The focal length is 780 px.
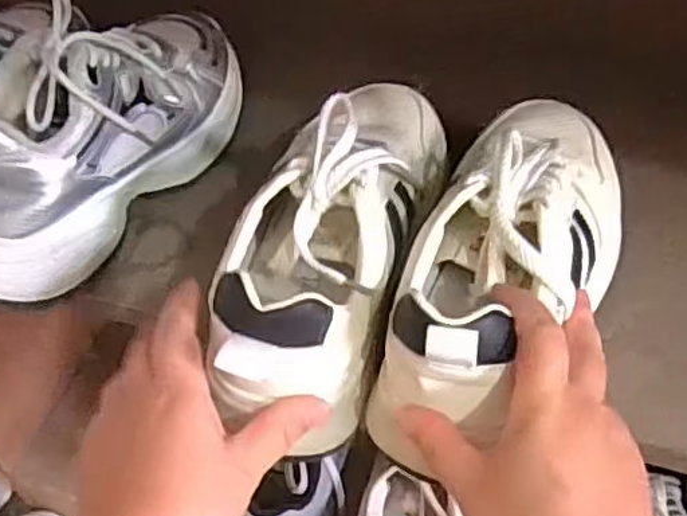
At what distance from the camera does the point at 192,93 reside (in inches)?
20.44

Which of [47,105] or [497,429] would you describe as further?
[47,105]

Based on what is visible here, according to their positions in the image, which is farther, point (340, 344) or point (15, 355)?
point (15, 355)

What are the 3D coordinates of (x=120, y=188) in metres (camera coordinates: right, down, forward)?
(-0.136, -0.042, 0.472)

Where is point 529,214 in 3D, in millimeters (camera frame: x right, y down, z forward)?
(89, -21, 376)

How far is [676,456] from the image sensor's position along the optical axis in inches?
15.87

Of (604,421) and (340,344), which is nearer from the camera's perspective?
(604,421)

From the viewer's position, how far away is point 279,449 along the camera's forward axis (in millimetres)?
347

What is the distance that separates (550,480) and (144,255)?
0.964ft

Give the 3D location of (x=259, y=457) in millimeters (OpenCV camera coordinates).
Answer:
(-37, 87, 339)

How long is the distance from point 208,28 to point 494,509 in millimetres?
391

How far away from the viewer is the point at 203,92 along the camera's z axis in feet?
1.73

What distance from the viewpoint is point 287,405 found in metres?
0.35

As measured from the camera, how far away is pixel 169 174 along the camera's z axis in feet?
1.67

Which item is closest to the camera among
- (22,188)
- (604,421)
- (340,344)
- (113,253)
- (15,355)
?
(604,421)

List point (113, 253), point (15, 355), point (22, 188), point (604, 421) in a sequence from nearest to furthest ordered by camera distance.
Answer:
point (604, 421)
point (22, 188)
point (113, 253)
point (15, 355)

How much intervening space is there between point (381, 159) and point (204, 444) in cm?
16.9

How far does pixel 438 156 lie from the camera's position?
47.7 centimetres

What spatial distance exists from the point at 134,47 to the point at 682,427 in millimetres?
389

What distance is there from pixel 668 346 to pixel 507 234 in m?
0.14

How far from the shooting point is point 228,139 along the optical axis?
54.9 centimetres

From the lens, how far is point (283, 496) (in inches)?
26.28

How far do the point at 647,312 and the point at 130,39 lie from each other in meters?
0.36
